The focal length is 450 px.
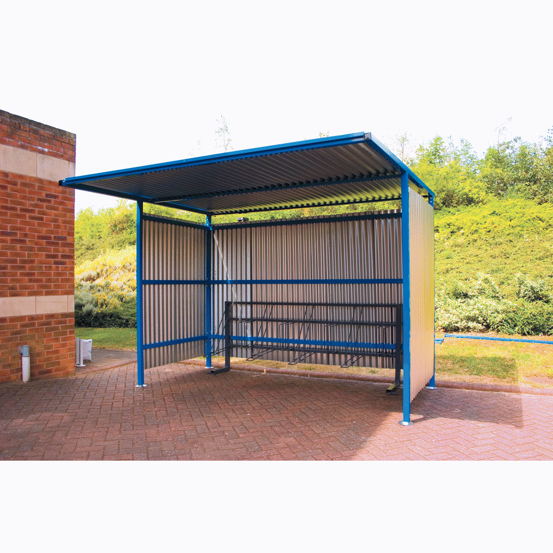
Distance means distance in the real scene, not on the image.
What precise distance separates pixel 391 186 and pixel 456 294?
306 inches

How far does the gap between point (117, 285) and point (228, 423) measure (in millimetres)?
13013

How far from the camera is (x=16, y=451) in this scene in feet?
14.3

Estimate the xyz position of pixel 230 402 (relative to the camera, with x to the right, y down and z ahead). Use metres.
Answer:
(-0.62, 1.71, 6.14)

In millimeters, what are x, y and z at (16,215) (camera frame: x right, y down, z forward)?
(-4171, -971, 7281)

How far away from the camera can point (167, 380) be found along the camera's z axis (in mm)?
7660

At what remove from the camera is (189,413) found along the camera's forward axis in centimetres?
564

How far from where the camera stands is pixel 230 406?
5.94 meters

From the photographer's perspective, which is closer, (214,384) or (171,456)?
(171,456)

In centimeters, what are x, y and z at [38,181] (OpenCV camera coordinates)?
(-397, -160, 760)

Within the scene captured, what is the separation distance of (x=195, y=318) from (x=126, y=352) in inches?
115

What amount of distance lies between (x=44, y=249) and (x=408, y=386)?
6.20 meters

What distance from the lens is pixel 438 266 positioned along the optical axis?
15.0 m

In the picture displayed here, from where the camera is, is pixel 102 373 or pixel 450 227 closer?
pixel 102 373

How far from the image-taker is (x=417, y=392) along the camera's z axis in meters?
5.76

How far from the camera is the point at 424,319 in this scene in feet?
20.4

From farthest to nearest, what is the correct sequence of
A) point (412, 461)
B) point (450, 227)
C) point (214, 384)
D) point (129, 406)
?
point (450, 227) → point (214, 384) → point (129, 406) → point (412, 461)

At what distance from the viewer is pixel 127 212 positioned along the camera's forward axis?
24547mm

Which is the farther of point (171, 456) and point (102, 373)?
point (102, 373)

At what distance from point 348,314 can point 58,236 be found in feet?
16.9

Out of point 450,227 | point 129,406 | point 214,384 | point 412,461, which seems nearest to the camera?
point 412,461

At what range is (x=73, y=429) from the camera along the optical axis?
5.04 m

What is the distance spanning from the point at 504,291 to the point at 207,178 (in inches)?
387
